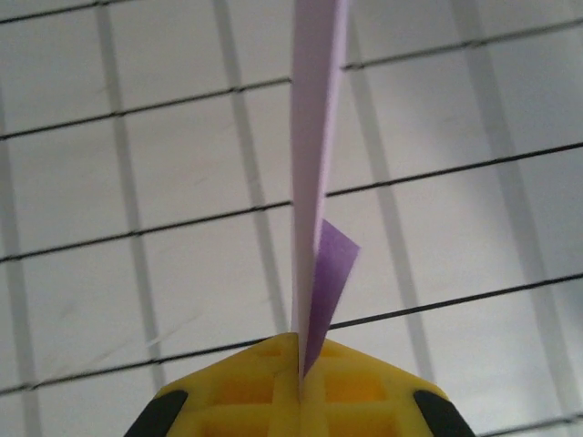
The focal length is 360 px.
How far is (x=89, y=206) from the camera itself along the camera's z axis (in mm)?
287

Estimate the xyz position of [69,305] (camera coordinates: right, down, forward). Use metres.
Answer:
(-0.172, 0.066, 0.280)

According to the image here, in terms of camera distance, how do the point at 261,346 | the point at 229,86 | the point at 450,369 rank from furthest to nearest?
the point at 229,86, the point at 450,369, the point at 261,346

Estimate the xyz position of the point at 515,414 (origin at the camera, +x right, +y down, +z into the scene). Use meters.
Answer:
(0.168, 0.144, 0.265)

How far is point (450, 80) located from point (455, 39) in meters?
0.036

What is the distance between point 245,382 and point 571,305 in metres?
0.302

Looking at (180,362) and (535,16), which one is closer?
(180,362)

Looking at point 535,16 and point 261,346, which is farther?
point 535,16

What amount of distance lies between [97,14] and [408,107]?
272 millimetres

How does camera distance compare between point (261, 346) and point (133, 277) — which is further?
point (133, 277)

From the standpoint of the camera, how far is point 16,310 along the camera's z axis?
28.0 centimetres

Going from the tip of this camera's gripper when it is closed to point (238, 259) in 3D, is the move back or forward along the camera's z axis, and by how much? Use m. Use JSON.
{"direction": "forward", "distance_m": 0.187}

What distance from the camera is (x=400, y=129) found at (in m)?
0.288

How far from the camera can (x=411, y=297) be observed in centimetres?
27.5

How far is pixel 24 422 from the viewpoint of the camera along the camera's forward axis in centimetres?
27.2

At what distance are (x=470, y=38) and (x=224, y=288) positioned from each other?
285mm

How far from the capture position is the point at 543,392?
267 mm

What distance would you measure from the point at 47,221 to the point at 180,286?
0.121 meters

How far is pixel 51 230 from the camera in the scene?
0.937 feet

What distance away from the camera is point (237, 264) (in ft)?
0.920

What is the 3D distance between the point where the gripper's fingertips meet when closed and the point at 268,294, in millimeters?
186

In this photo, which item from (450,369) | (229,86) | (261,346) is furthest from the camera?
(229,86)

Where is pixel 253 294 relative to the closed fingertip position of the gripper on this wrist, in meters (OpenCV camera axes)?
(-0.029, 0.023, 0.184)

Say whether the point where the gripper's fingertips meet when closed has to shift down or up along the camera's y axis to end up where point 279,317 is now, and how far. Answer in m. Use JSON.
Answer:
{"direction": "down", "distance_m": 0.040}

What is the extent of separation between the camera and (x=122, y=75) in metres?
0.297

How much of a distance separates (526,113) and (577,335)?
17.6 centimetres

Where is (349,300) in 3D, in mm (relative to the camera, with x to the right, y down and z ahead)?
(46, 61, 276)
